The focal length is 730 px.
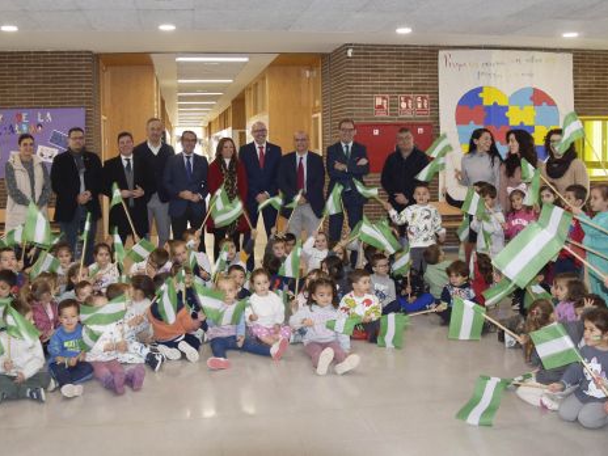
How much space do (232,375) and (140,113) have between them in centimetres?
909

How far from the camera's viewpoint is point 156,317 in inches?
213

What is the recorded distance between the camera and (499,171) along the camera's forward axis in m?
7.39

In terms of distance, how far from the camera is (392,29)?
30.3 ft

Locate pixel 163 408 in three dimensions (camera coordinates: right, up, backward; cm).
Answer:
(-81, -103, -415)

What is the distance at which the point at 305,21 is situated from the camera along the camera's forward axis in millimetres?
8401

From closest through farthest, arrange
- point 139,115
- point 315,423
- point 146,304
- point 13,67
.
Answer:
point 315,423, point 146,304, point 13,67, point 139,115

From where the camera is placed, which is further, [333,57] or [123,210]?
[333,57]

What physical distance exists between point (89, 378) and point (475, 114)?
8.27 metres

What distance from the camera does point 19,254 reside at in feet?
22.9

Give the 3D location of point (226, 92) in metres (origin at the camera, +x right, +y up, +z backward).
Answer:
(-2.00, 3.48, -18.71)

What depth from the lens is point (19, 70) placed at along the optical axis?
1060 centimetres

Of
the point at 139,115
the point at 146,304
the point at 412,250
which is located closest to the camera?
the point at 146,304

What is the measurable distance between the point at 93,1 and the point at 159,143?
1.55 meters

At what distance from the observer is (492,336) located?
591 centimetres

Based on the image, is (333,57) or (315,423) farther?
(333,57)

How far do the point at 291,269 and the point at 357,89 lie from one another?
550 cm

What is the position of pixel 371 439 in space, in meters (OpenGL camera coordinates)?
(0.34, -1.06, -3.68)

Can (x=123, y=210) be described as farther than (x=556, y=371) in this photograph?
Yes

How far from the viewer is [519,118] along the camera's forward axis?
11481 millimetres

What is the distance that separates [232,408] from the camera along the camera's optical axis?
4.14 meters

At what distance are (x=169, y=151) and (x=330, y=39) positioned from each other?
3622 mm

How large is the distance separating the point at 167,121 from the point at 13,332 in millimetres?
21597
